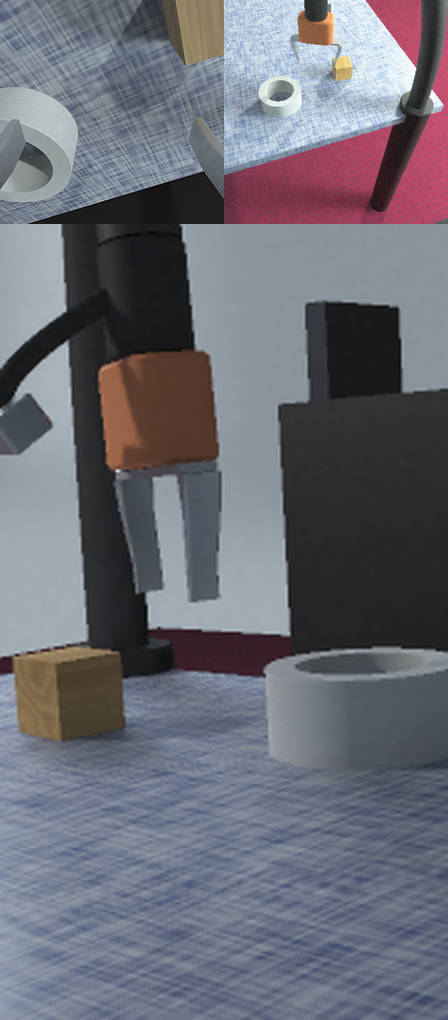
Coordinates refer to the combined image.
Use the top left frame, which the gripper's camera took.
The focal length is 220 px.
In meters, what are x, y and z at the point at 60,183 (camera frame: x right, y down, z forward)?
(-0.050, 0.069, 0.216)

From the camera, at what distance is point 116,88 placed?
0.684 feet

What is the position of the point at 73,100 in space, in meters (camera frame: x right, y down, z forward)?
(-0.038, -0.012, 0.216)

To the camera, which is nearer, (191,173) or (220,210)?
(191,173)

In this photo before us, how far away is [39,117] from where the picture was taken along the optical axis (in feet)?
0.612

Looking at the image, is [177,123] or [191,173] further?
[191,173]

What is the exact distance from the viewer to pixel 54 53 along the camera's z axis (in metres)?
0.188

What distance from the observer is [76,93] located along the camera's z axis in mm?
212

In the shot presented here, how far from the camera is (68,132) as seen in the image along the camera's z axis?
21.0 centimetres

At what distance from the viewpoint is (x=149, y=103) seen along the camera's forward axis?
21.9 cm

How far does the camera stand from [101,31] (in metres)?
0.177

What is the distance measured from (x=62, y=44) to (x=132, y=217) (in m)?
0.564

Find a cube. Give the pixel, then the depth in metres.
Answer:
[214, 13], 0.122 metres

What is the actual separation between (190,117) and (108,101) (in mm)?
87

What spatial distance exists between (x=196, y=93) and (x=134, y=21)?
0.093m

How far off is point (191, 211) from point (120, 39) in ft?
1.712

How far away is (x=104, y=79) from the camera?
203mm
